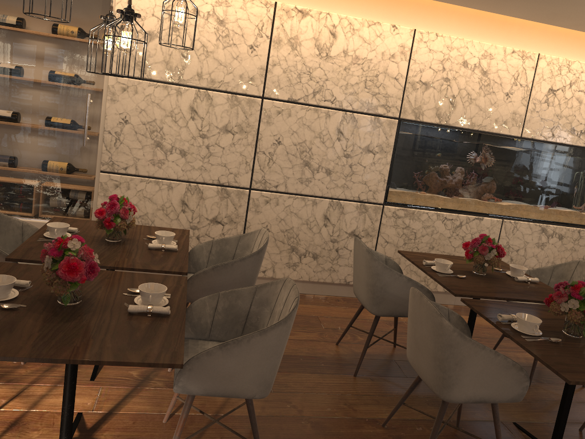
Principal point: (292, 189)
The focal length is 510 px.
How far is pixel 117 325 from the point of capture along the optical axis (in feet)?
6.52

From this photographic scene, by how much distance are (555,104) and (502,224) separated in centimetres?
123

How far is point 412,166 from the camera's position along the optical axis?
466cm

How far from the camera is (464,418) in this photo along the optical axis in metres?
3.02

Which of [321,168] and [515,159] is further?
[515,159]

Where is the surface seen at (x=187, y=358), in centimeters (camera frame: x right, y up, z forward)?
(-48, -77, 231)

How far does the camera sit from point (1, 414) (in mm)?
2449

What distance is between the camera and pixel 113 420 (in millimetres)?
2522

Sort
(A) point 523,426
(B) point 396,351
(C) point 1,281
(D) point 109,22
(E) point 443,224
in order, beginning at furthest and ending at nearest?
(E) point 443,224 → (B) point 396,351 → (A) point 523,426 → (D) point 109,22 → (C) point 1,281

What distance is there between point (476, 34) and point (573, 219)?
83.8 inches

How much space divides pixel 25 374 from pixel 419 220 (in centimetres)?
339

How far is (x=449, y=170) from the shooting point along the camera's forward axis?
4.74 metres

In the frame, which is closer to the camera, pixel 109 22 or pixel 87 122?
pixel 109 22

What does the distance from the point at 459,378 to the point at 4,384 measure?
2329 mm

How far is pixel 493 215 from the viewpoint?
16.1ft

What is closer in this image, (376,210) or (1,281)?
(1,281)

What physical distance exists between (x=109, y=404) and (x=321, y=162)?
8.48 ft

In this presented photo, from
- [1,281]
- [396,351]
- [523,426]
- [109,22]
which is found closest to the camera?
[1,281]

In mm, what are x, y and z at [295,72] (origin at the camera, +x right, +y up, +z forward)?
(22, 994, 4292)

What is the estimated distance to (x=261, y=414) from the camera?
2.76 meters

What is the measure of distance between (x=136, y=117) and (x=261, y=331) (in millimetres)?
2629

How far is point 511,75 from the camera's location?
466cm

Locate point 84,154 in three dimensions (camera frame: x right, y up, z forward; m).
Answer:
(-1.70, 0.29, 4.14)
